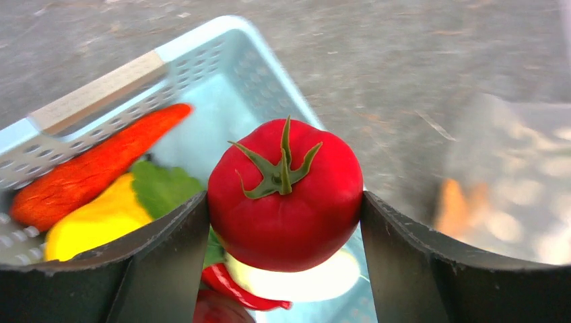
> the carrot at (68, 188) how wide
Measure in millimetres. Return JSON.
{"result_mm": 29}
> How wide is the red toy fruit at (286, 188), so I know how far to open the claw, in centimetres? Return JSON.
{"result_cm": 7.0}
